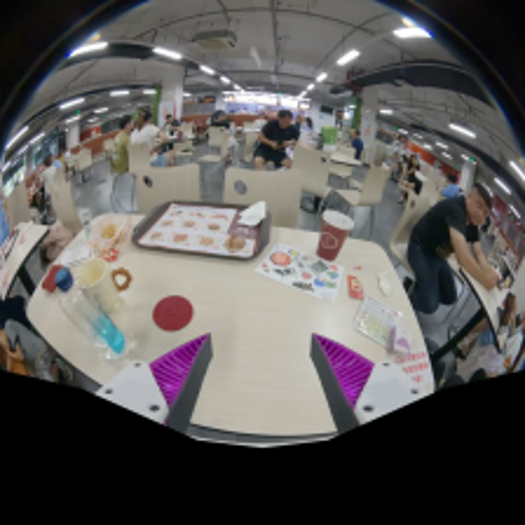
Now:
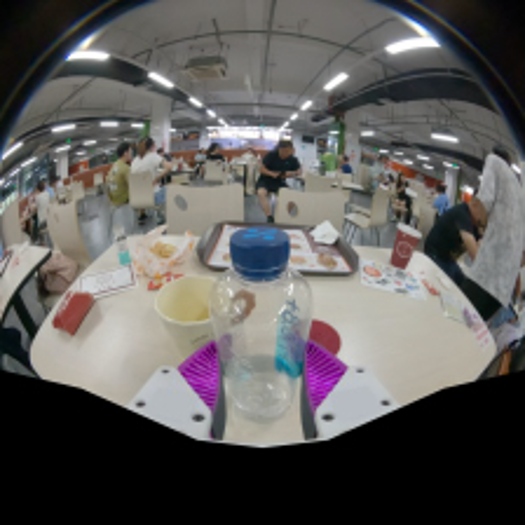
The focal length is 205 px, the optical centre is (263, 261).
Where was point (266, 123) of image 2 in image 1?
[283, 90]
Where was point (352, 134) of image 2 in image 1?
[370, 110]
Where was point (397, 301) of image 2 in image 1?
[288, 296]
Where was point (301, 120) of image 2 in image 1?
[319, 91]
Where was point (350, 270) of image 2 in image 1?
[251, 255]
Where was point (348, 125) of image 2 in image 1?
[365, 101]
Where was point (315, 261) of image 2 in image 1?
[222, 243]
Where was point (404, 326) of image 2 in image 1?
[270, 325]
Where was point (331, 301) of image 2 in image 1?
[209, 283]
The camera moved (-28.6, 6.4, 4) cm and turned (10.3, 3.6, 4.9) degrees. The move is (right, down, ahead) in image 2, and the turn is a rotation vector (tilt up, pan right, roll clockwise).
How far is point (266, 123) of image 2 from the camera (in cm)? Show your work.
Match in image 1: (283, 90)
Lens distortion: too large to triangulate
Depth by eye ≈ 617.3 cm
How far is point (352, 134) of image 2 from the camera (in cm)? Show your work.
Match in image 1: (370, 110)
Lens distortion: too large to triangulate
Depth by eye ≈ 528.7 cm
